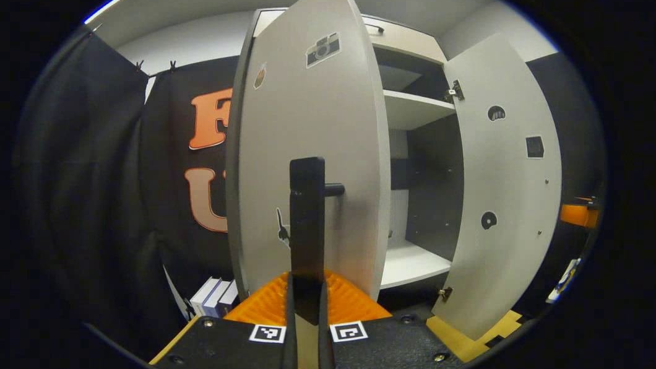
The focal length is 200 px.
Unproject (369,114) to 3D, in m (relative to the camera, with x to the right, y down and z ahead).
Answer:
(0.028, -0.051, 0.119)

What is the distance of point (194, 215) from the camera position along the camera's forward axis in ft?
2.340

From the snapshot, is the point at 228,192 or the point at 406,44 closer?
the point at 228,192

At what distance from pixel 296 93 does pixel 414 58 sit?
1.151 feet

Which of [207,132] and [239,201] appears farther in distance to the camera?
[207,132]

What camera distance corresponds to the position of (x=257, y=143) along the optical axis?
0.211 m

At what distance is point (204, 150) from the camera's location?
71.3 centimetres

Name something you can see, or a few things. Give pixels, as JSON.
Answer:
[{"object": "shelves", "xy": [412, 262]}]

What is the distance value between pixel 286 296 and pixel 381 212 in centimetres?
8.2

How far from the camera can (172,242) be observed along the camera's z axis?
0.683 meters

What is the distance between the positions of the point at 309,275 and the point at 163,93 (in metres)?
1.132

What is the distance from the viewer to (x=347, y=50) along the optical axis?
4.98 inches

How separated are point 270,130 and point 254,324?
0.192 meters

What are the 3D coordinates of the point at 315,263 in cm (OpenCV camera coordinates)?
(-0.7, 5.5, 11.2)

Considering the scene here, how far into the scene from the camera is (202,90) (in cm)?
69.2

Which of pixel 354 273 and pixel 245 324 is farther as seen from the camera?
pixel 354 273

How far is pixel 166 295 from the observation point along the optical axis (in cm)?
58.5

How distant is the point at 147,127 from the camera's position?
62.2 centimetres
